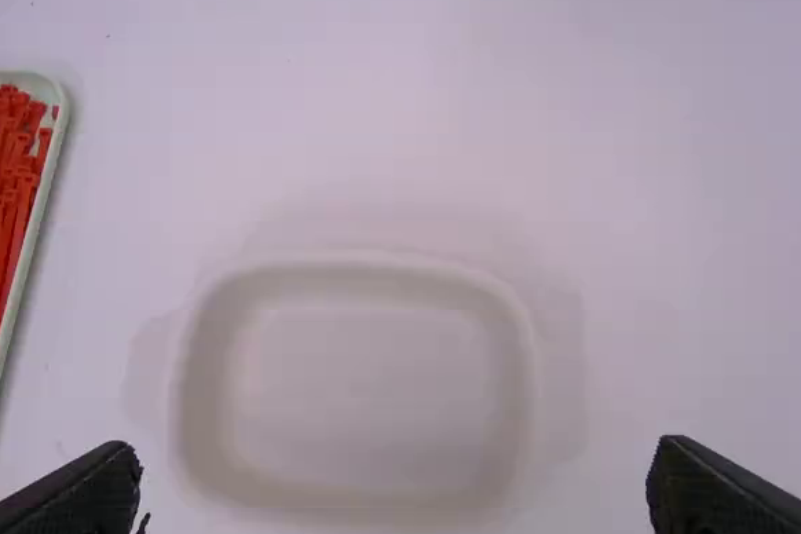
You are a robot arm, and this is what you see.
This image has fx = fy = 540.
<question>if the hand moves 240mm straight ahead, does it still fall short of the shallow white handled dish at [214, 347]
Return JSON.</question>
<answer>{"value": false}</answer>
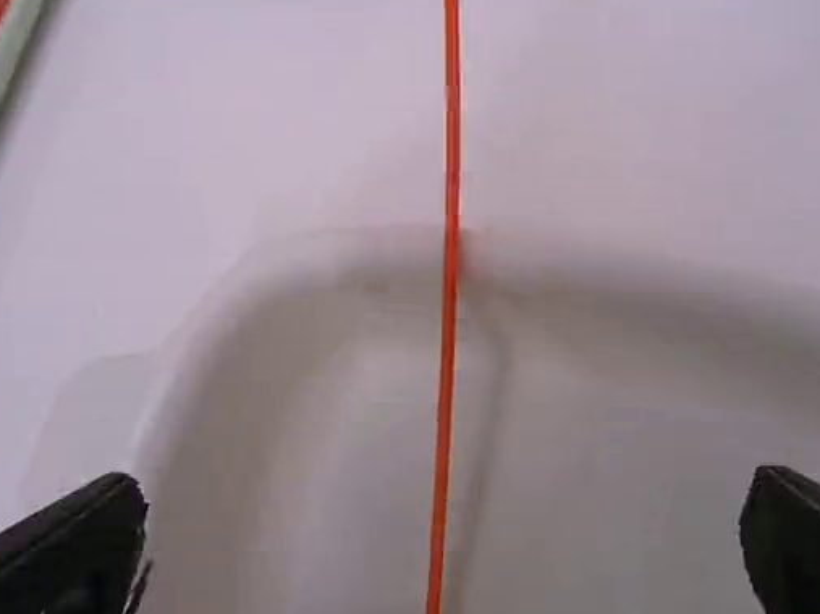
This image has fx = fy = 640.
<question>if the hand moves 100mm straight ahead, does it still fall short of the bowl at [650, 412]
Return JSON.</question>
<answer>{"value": false}</answer>
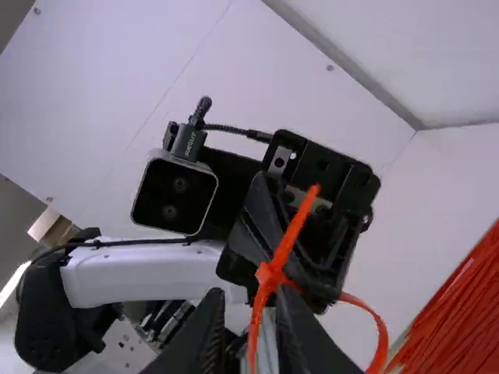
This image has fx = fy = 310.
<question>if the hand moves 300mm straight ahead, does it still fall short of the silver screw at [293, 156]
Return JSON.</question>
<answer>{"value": false}</answer>
